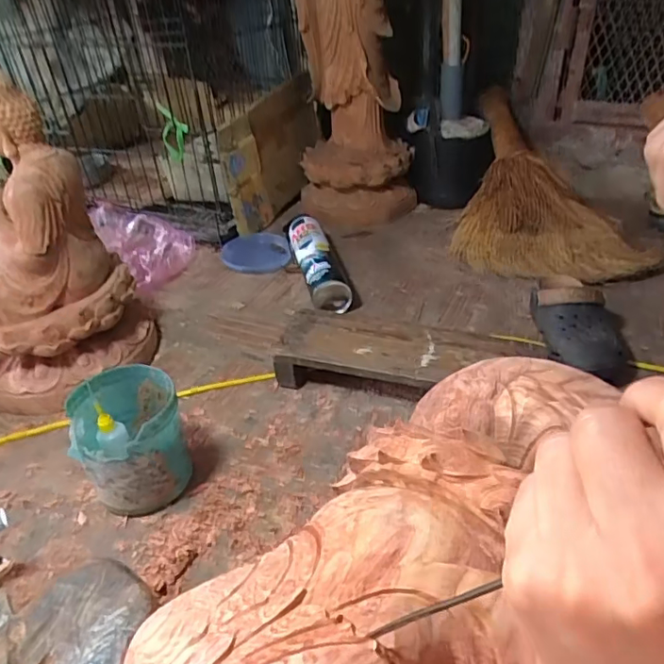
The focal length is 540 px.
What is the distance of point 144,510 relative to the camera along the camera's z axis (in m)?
0.573

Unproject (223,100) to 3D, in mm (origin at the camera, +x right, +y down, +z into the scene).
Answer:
(-224, -476, 1118)

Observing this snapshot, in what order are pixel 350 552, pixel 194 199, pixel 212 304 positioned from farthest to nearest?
pixel 194 199 → pixel 212 304 → pixel 350 552

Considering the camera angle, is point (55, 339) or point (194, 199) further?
point (194, 199)

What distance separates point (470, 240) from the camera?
957 millimetres

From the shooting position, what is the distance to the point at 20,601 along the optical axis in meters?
0.506

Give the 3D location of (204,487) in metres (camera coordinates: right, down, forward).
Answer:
(-0.143, 0.173, 0.607)

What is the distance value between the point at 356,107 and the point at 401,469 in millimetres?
800

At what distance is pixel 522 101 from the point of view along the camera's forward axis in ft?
3.470

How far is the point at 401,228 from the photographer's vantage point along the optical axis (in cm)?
105.2

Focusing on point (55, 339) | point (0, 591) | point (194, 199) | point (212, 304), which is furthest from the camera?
point (194, 199)

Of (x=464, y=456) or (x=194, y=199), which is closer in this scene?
(x=464, y=456)

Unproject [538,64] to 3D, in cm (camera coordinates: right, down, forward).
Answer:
(47.6, -61.7, 125.6)

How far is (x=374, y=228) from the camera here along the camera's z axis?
1.080 metres

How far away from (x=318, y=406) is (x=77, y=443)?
28.9 cm

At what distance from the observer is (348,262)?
973mm

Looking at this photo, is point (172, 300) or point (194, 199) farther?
point (194, 199)

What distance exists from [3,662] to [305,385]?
45.9cm

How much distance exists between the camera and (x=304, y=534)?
327 millimetres

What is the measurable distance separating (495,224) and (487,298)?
0.170m

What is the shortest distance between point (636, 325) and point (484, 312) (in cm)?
21.4

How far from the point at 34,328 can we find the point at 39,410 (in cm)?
11.7

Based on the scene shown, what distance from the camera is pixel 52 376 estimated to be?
2.292 feet
